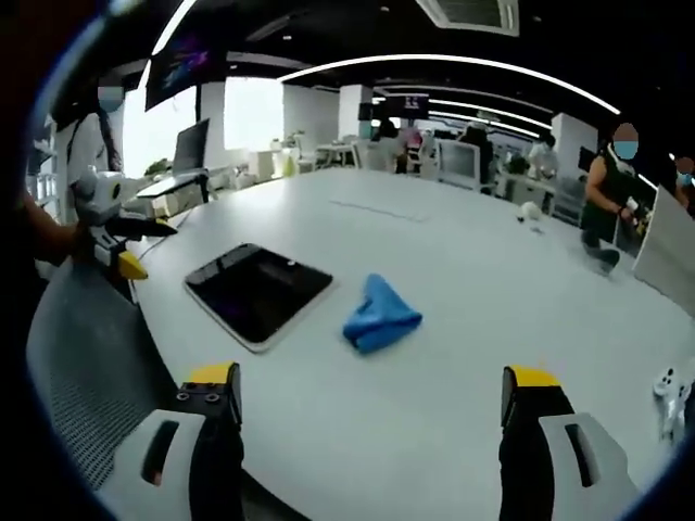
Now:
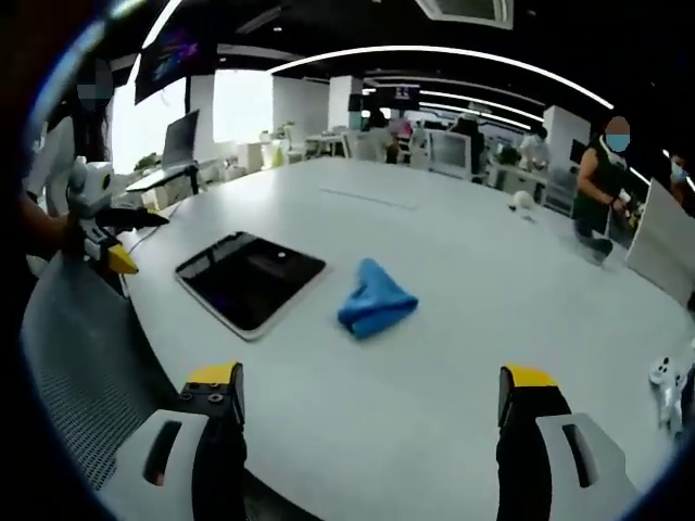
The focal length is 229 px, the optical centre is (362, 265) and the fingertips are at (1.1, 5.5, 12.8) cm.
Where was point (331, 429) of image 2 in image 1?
[333, 440]
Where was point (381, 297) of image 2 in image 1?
[386, 313]
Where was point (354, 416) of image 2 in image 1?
[356, 428]
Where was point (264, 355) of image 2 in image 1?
[270, 367]
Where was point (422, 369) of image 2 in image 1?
[424, 384]
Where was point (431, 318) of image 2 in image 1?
[435, 333]
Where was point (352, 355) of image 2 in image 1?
[356, 369]
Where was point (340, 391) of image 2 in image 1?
[343, 404]
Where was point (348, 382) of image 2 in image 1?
[351, 396]
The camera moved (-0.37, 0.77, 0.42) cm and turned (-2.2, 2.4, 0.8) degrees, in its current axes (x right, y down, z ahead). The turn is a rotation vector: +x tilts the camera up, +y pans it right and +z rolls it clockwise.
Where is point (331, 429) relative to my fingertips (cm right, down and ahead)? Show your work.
In image 1: (333, 440)
Lens distortion: too large to triangulate
Depth by eye ≈ 14.8 cm
Right of the camera ≈ -2.4 cm
Down from the camera ≈ 13.1 cm
From the fingertips = (right, down, depth) − fingertips = (-2.4, 13.1, 14.8) − (1.1, 5.5, 12.8) = (-3.5, 7.6, 2.0) cm
Between the fingers? no
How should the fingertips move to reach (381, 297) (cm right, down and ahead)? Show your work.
In image 1: (386, 313)
Lens distortion: small
Corrected for the turn = (386, 313) rotated by (2.2, -2.4, -0.8) degrees = (377, 303)
Shift in y = 303 − 297 = 6 px, too small to triangulate
Depth by eye ≈ 24.5 cm
Right of the camera = (x − centre x) × depth ÷ focal length = (381 − 362) × 24.5 ÷ 229 = 2.0 cm
Down from the camera = (y − centre y) × depth ÷ focal length = (297 − 265) × 24.5 ÷ 229 = 3.4 cm
From the fingertips = (right, down, depth) − fingertips = (2.0, 3.4, 24.5) − (1.1, 5.5, 12.8) = (0.9, -2.1, 11.7) cm
Between the fingers? no
